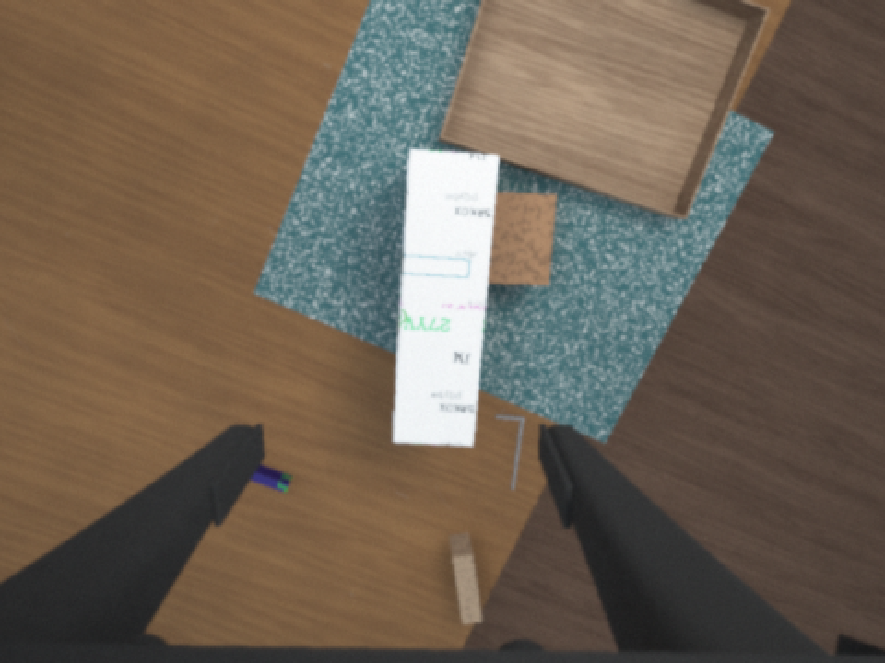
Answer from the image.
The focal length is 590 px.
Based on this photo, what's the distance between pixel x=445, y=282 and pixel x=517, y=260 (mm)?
89 mm
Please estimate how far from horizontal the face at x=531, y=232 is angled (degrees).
0°
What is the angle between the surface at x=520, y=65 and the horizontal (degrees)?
0°
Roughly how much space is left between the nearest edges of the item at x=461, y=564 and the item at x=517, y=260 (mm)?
224 mm
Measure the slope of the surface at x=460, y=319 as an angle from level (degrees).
0°
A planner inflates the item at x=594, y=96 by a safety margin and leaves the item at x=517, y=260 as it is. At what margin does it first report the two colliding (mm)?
14 mm
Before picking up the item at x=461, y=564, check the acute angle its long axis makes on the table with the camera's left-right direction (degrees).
82°
